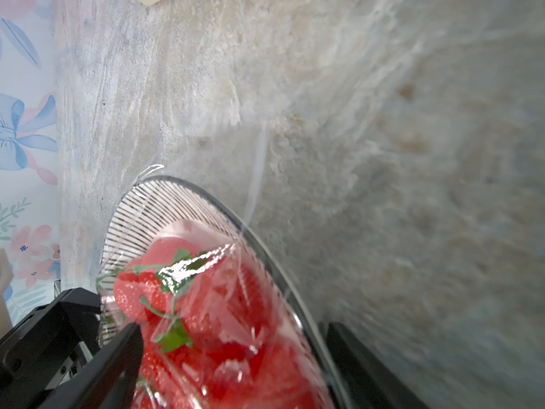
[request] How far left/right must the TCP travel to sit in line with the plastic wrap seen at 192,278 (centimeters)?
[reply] My estimate is 2.3 cm left.
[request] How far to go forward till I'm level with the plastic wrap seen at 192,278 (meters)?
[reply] I'd say 0.021 m.
